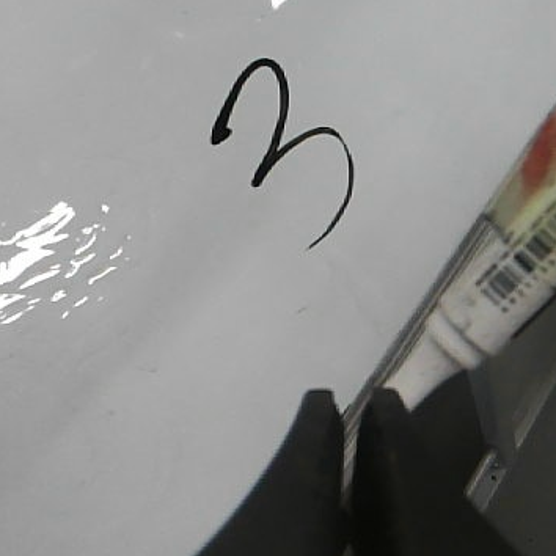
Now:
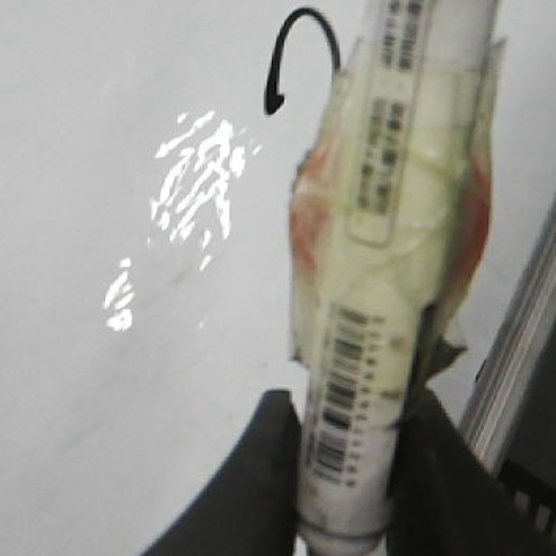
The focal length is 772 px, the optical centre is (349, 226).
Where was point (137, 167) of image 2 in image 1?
[85, 161]
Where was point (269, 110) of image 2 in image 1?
[214, 140]
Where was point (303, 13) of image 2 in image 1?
[264, 64]
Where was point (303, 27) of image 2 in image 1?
[262, 76]
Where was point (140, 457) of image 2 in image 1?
[22, 428]
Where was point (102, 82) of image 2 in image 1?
[72, 78]
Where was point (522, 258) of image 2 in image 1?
[403, 320]
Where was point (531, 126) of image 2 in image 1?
[434, 209]
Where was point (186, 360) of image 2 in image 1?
[87, 346]
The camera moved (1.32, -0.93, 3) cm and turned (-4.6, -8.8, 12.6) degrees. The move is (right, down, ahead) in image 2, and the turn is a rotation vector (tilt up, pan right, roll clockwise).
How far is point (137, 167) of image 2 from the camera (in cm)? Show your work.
Match in image 1: (85, 161)
Lens distortion: small
Corrected for the turn = (85, 161) rotated by (4.6, 8.8, -12.6) degrees = (196, 147)
Shift in x = 196 - 137 = 59 px
Pixels from centre = 196 - 349 = -153 px
Depth = (focal length * move right - pixels from centre * move ahead) / shift = (772 * 1.32 - (-153) * 3) / 59 = (1019.04 - (-459)) / 59 = 1478.04 / 59 = 25.1 cm
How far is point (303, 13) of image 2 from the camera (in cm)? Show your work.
Match in image 1: (264, 64)
Lens distortion: small
Corrected for the turn = (264, 64) rotated by (4.6, 8.8, -12.6) degrees = (341, 10)
Shift in x = 341 - 303 = 38 px
Pixels from centre = 341 - 349 = -8 px
Depth = (focal length * move right - pixels from centre * move ahead) / shift = (772 * 1.32 - (-8) * 3) / 38 = (1019.04 - (-24)) / 38 = 1043.04 / 38 = 27.4 cm
